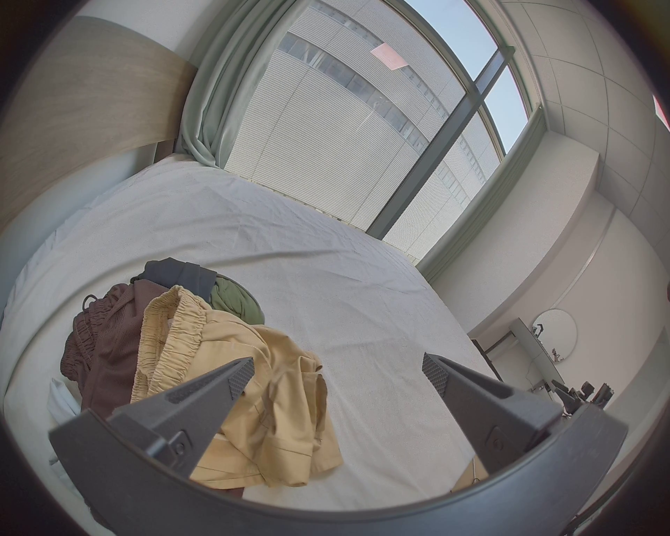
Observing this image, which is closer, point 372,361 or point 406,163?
point 372,361

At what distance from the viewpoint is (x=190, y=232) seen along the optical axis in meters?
0.405

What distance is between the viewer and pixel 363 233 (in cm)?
140.1

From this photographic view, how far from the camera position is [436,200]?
151.5 centimetres

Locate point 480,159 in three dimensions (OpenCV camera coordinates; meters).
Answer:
(1.472, -1.098, 1.323)

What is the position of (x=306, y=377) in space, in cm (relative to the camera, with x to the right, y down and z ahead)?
(-4.0, 16.0, 24.0)

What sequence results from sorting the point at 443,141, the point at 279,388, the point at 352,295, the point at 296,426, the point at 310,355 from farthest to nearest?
the point at 443,141 → the point at 352,295 → the point at 310,355 → the point at 279,388 → the point at 296,426

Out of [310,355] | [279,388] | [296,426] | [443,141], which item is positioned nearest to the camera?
[296,426]

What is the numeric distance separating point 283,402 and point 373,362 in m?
0.310

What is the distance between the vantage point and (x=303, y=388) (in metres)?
0.222

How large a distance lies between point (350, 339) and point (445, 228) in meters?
1.848

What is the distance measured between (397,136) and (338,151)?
0.492 metres

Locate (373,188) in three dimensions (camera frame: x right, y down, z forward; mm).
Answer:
(324, -655, 1389)

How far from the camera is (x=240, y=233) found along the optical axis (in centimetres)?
53.1

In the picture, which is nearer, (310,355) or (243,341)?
(243,341)

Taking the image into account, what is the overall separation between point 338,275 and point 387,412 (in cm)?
47.2

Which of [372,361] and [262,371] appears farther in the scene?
[372,361]

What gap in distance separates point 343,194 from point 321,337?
3.922 feet

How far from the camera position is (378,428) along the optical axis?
0.298 metres

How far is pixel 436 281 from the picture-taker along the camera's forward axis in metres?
2.062

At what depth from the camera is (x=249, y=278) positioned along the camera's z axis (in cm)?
42.7

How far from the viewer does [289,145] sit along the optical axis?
992 millimetres

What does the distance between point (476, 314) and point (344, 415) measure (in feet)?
6.688
